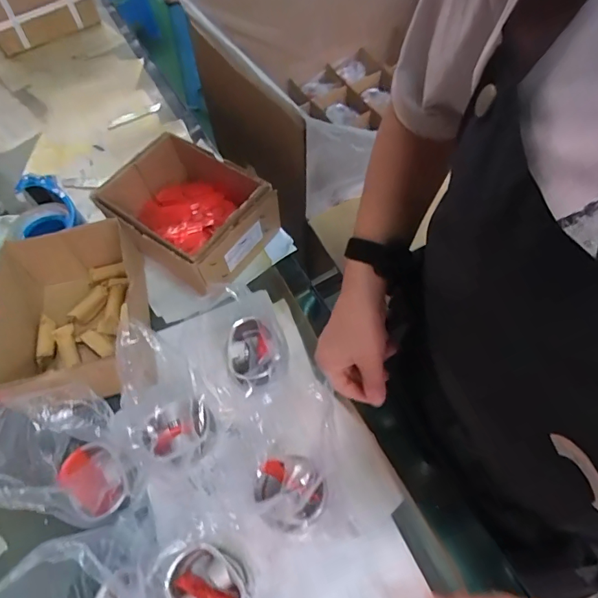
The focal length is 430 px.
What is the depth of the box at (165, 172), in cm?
60.0
